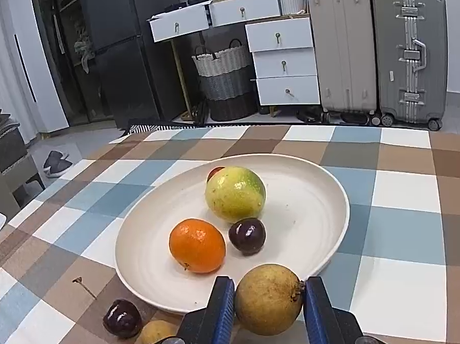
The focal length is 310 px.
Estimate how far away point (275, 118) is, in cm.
184.0
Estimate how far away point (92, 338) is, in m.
0.206
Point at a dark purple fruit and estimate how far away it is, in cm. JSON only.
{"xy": [247, 235], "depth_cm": 24.5}
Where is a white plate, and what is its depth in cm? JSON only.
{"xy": [314, 195], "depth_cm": 29.9}
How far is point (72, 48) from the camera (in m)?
2.140
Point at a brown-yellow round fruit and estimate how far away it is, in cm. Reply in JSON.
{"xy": [267, 299], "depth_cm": 11.9}
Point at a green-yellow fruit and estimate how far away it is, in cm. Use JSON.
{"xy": [235, 193], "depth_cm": 26.1}
